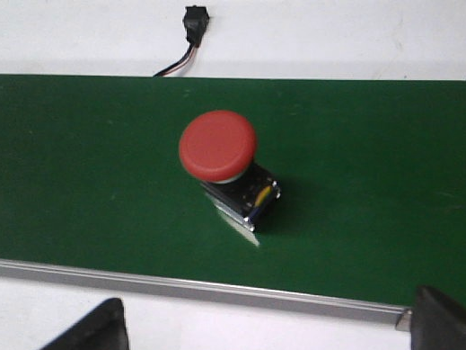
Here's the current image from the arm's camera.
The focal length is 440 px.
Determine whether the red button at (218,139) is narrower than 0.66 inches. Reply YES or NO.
NO

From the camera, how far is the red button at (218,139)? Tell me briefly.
Approximately 8 inches.

